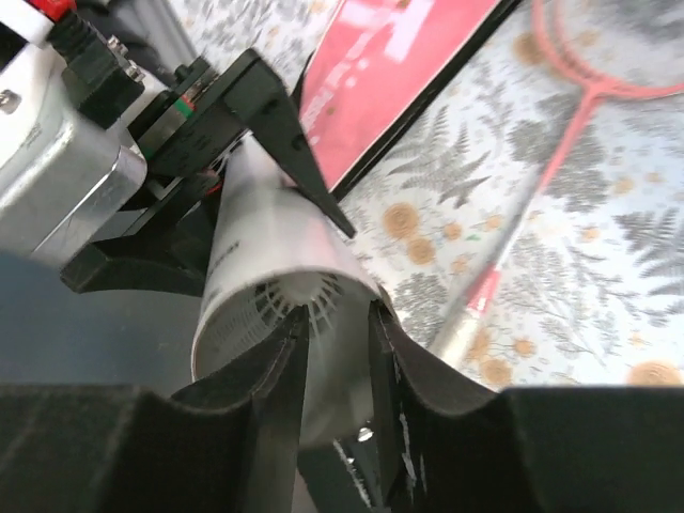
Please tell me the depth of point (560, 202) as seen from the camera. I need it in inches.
17.0 inches.
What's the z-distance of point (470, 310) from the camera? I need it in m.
0.399 metres.
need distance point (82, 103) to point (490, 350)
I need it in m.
0.412 metres.
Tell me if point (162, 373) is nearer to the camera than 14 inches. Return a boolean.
False
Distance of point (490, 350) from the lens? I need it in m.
0.429 metres.
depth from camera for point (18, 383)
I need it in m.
0.574 metres.
